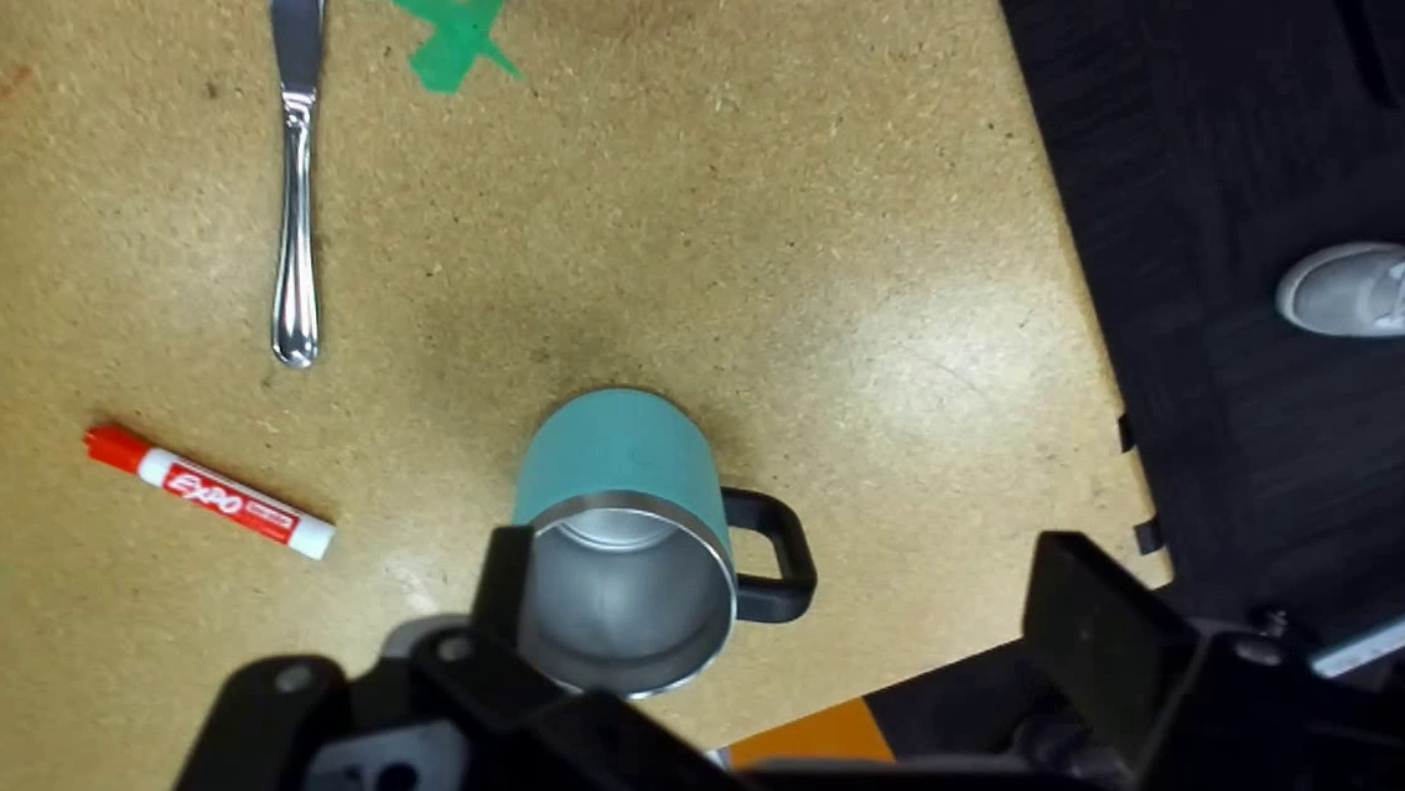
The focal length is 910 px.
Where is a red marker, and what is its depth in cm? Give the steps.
Pixel: (157, 466)
Endpoints: (86, 434), (327, 544)
Size in the image = √((327 - 86)² + (544 - 434)²) = 265 px
Physical size ≈ 12.4 cm
Distance = focal length · physical size / size in the image = 910 · 12.4 / 265 = 42.6 cm
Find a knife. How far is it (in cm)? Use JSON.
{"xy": [301, 339], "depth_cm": 42.1}
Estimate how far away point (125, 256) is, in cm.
41.3
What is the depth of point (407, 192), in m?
0.394
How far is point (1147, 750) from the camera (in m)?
0.091
